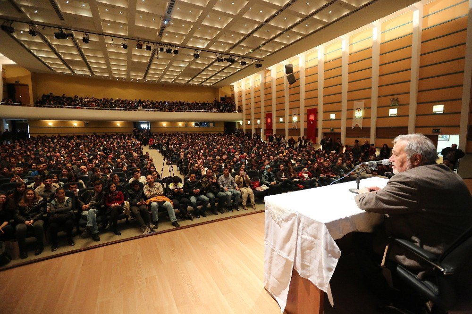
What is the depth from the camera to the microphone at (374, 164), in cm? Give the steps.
Opposite edges: (361, 163), (389, 160)
Actual span across the line of sight: about 25.2 cm
Span in pixels = sqrt((389 - 361)^2 + (163 - 160)^2) = 28 px
Focal length: about 210 px
Distance = focal length * actual span / span in pixels = 210 * 25.2 / 28 = 189.0 cm
